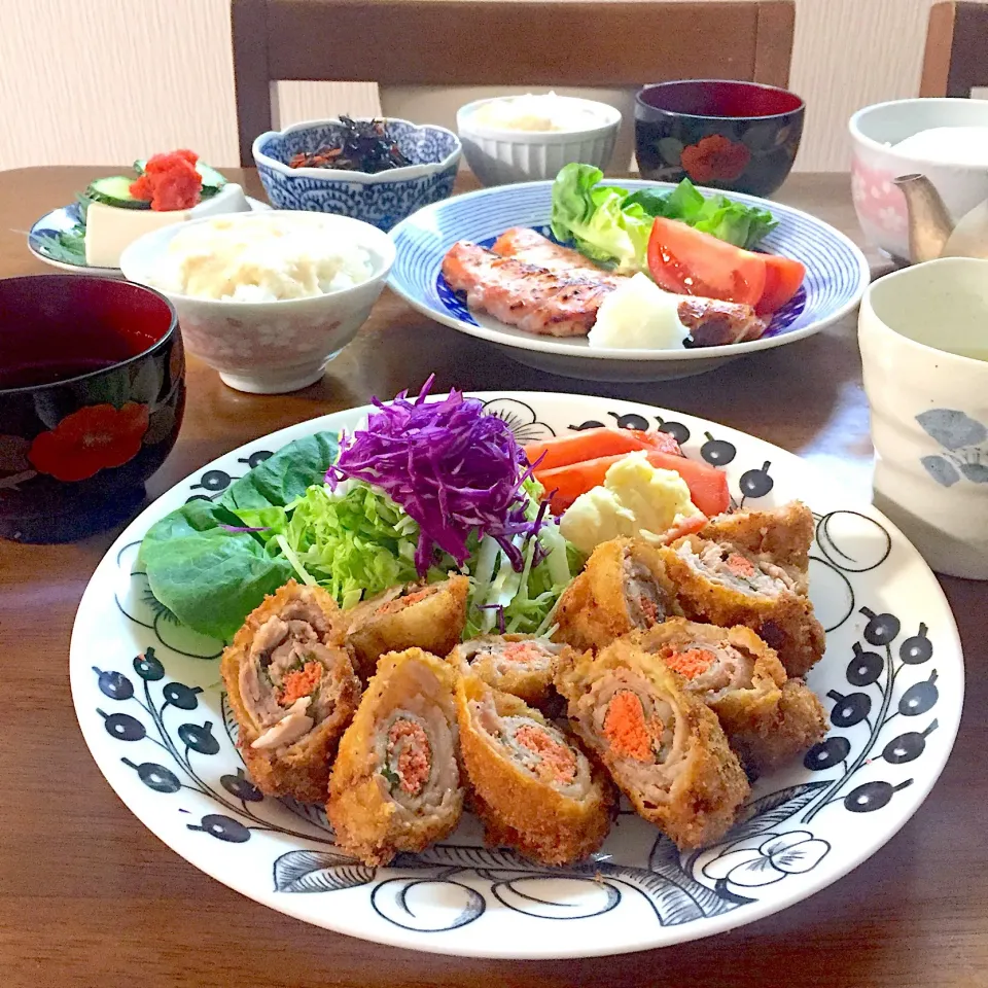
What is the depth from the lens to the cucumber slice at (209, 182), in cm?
80.4
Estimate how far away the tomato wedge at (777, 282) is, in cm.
71.1
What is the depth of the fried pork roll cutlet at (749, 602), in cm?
49.6
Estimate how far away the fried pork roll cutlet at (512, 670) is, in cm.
47.0
